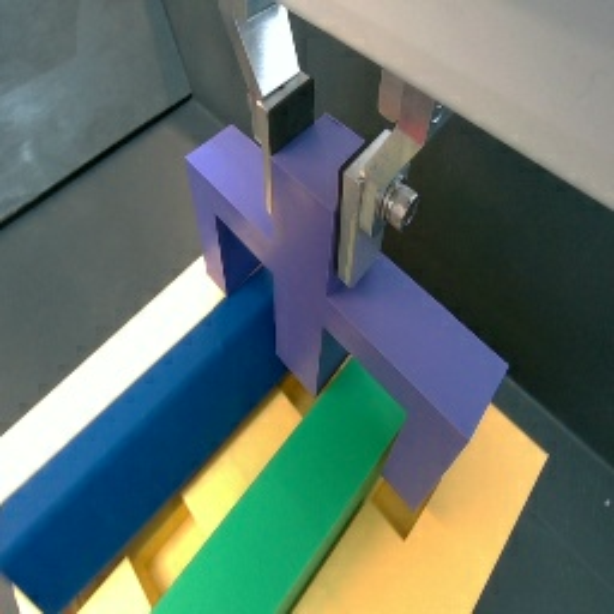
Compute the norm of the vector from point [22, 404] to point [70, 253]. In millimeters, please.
119 millimeters

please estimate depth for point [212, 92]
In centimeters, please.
43 centimeters

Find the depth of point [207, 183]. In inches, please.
7 inches

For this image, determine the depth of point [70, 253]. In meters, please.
0.36 meters

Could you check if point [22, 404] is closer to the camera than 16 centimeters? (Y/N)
N

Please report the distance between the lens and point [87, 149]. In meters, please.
0.41 meters

